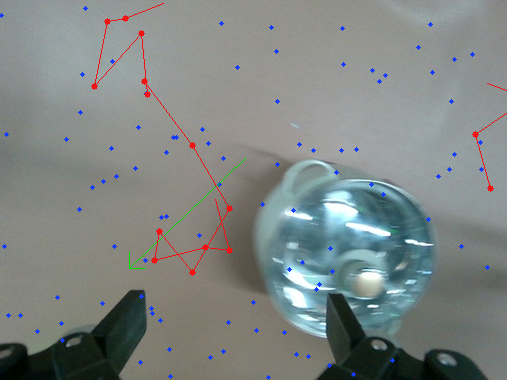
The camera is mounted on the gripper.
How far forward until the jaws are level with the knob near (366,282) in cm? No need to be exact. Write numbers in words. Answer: twenty-one centimetres
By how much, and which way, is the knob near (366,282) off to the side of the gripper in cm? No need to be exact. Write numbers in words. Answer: fifteen centimetres to the right
